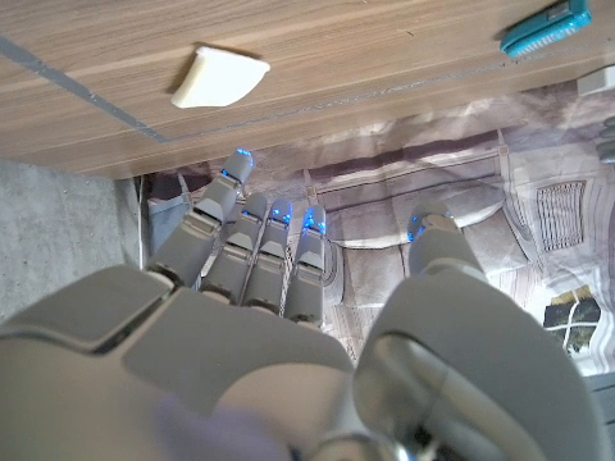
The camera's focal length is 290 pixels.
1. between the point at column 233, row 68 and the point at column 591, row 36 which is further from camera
the point at column 591, row 36
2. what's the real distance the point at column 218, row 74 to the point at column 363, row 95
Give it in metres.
around 0.325 m
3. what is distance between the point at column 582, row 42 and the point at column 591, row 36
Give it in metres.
around 0.025 m
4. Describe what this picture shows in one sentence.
A grey robotic hand with blue-lit fingertips reaches toward a wood-grain surface holding a pale cream piece and a teal object, with a printed fabric below.
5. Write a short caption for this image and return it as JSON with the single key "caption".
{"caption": "Robot hand reaching toward a wooden table"}
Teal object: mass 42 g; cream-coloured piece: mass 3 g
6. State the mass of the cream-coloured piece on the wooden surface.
3 g
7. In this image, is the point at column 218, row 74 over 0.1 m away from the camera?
yes
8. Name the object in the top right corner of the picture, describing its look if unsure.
a teal plastic object, possibly a brush or cutter
